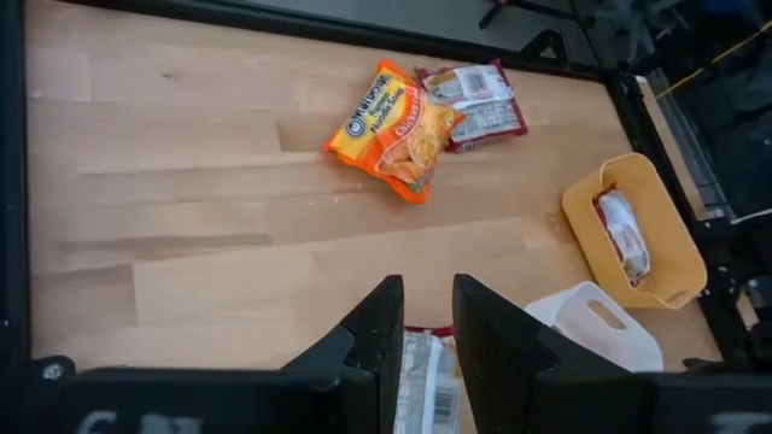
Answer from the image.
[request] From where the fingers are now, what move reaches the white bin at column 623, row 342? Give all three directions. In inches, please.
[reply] right: 10.2, down: 9.1, forward: 11.0
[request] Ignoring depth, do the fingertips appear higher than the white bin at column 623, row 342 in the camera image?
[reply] yes
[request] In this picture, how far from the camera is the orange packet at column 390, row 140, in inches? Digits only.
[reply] 16.1
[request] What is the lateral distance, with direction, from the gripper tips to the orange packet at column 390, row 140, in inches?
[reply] left: 0.4
